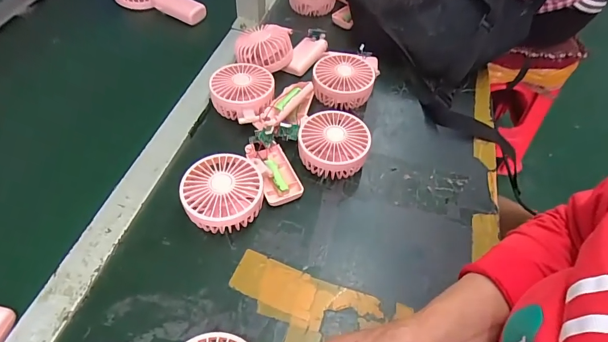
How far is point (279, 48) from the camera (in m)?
0.554
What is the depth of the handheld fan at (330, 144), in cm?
46.5
